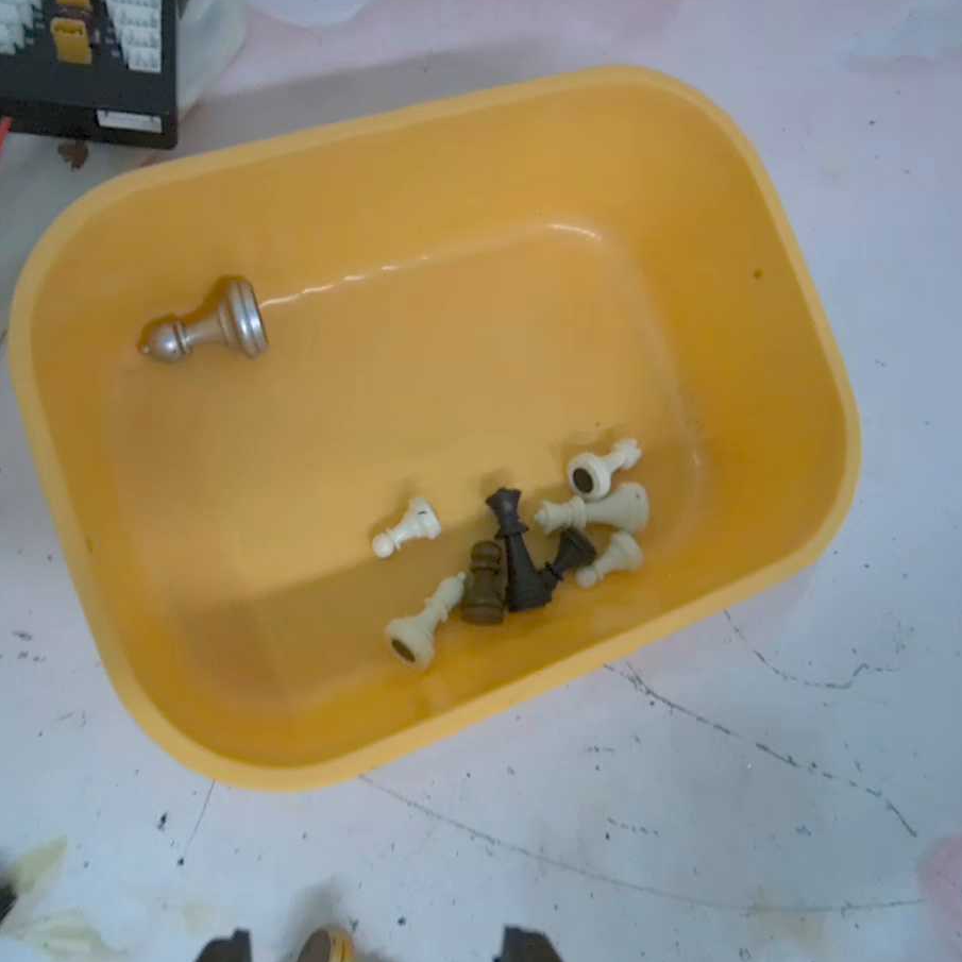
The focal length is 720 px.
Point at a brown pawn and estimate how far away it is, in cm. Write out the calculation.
Pixel: (486, 557)
Edge pixels: (482, 540), (482, 624)
Apparent size = 624 − 540 = 84 px
True size ≈ 2.9 cm
Depth = focal length × true size ÷ apparent size = 720 × 2.9 ÷ 84 = 24.9 cm
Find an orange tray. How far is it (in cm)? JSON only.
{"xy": [521, 260], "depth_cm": 28.3}
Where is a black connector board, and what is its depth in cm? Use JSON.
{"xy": [67, 26], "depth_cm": 23.1}
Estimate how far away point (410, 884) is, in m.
0.251
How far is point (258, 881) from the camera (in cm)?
24.1
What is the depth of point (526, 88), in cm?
22.2
